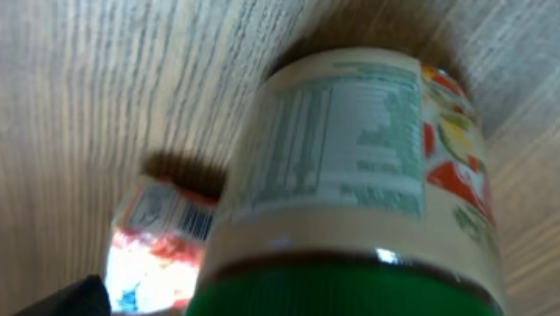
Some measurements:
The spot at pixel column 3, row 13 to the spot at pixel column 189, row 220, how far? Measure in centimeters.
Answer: 7.8 centimeters
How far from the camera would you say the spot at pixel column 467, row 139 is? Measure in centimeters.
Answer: 11.1 centimeters
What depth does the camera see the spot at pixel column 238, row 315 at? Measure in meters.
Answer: 0.086 meters
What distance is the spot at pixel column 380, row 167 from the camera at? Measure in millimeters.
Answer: 94 millimeters
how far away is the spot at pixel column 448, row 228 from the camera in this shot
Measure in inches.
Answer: 3.5 inches
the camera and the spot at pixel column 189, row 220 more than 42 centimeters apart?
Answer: No
